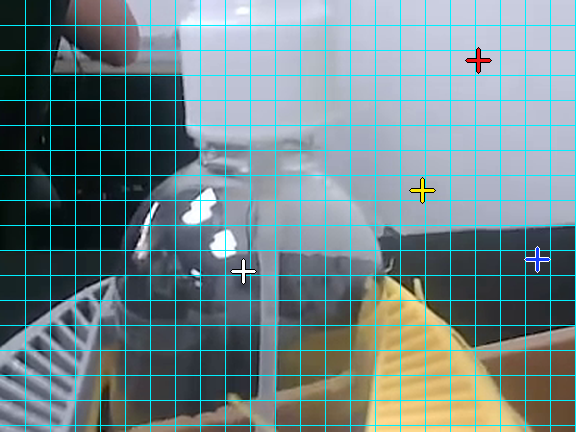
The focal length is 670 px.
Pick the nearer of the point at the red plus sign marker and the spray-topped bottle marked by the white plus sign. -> The spray-topped bottle marked by the white plus sign.
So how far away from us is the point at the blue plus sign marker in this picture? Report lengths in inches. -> 14.7 inches.
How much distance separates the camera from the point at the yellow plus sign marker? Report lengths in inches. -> 51.6 inches.
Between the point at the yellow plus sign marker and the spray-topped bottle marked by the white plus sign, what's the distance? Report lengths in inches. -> 49.0 inches.
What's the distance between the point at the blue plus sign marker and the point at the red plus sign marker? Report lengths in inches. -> 32.1 inches.
